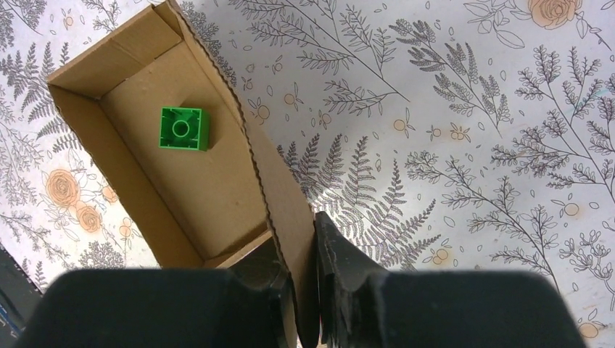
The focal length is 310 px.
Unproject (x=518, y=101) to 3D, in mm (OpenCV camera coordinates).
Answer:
(146, -54, 218)

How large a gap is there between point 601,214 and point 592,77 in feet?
0.309

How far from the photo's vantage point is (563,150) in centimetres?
21.7

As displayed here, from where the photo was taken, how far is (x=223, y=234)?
0.886 feet

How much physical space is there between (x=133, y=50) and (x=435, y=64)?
0.226 metres

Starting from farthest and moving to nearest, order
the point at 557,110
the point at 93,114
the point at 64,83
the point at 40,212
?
1. the point at 40,212
2. the point at 93,114
3. the point at 64,83
4. the point at 557,110

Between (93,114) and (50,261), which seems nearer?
(93,114)

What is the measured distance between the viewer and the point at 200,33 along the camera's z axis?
0.848ft

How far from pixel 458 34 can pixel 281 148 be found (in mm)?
155

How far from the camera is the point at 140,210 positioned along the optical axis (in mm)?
241

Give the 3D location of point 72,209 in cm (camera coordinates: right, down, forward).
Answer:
(-24.3, 3.3, 31.6)

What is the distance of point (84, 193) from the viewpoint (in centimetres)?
30.9

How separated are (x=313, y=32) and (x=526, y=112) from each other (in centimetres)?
16.4

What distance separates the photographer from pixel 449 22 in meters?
0.219

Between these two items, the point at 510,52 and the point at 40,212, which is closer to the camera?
the point at 510,52

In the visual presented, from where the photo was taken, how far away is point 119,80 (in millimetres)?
261

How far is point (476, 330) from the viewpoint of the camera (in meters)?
0.030

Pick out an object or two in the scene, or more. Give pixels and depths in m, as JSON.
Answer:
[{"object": "green cube", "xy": [183, 128], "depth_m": 0.253}, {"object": "paper box", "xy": [218, 188], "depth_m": 0.266}]
